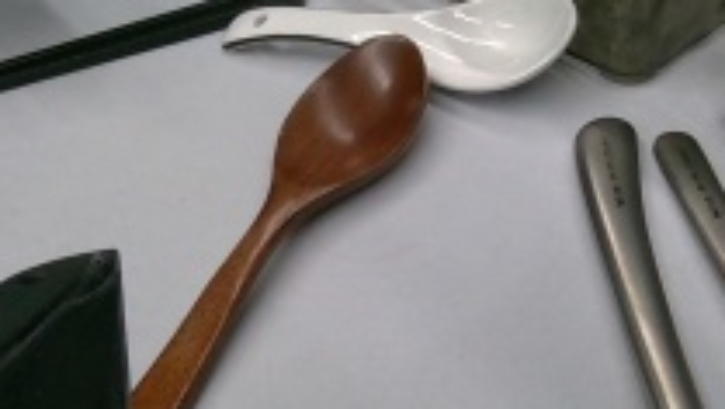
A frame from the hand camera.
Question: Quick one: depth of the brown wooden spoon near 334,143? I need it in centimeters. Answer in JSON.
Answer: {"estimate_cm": 21.8}

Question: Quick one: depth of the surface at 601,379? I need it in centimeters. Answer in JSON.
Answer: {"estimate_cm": 16.6}

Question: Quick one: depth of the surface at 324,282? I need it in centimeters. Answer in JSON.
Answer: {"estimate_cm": 20.0}

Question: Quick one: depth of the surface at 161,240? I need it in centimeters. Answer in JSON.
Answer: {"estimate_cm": 22.1}

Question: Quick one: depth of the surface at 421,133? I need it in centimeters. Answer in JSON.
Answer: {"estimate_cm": 23.7}

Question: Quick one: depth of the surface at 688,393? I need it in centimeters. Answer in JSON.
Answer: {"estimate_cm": 15.7}

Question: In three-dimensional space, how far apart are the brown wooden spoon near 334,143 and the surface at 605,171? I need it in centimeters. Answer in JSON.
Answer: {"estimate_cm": 7.7}

